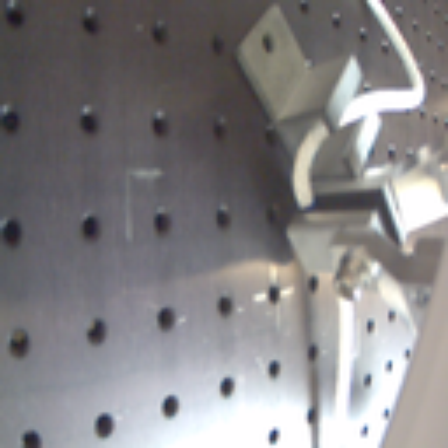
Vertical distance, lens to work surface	11.2cm
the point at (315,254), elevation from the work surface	1.6cm
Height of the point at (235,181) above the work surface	0.0cm
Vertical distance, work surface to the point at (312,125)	1.6cm
